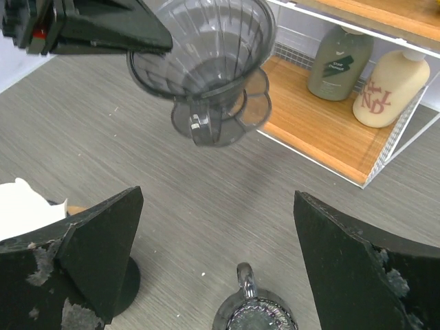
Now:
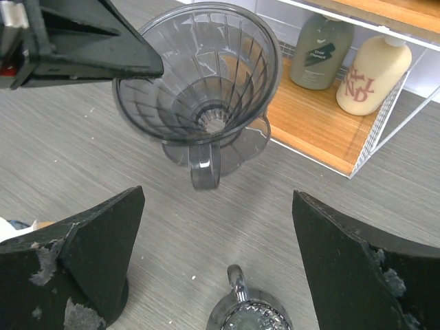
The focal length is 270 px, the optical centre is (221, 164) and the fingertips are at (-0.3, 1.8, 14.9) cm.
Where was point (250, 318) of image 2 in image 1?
[256, 318]
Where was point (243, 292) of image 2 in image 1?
[252, 289]
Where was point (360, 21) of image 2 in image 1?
[378, 33]
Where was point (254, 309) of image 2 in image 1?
[261, 309]
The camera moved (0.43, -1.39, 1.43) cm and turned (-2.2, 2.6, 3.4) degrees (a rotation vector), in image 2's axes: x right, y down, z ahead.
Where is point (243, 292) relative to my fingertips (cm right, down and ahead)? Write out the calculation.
In image 1: (252, 289)
Lens distortion: small
Without the rotation = (252, 289) rotated by (2.2, -2.6, -3.4) degrees = (246, 274)
Shift in y = 274 - 292 = -18 px
Pixels from centre = 274 - 164 = 110 px
Depth = (focal length * move down - pixels from centre * move ahead) / shift = (270 * (-1.39) - 110 * 1.43) / (-18) = (-375.3 - 157.3) / (-18) = -532.6 / (-18) = 29.6 cm
Right of the camera = (x - centre x) * depth / focal length = (243 - 221) * 29.6 / 270 = 2.4 cm
Down from the camera = (y - centre y) * depth / focal length = (292 - 164) * 29.6 / 270 = 14.0 cm
From the fingertips = (right, down, depth) - fingertips = (2.4, 14.0, 29.6) - (-0.3, 1.8, 14.9) = (2.7, 12.2, 14.7) cm
Is that point where the fingertips would close? no
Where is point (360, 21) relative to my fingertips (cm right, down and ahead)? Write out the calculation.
In image 1: (378, 33)
Lens distortion: small
Without the rotation = (378, 33) rotated by (2.2, -2.6, -3.4) degrees = (357, 15)
Shift in y = 15 - 21 = -6 px, too small to triangulate
Depth ~ 26.2 cm
Right of the camera ~ 13.7 cm
Down from the camera ~ -14.1 cm
From the fingertips = (right, down, depth) - fingertips = (13.7, -14.1, 26.2) - (-0.3, 1.8, 14.9) = (14.0, -15.9, 11.3) cm
Is that point where the fingertips would close? no
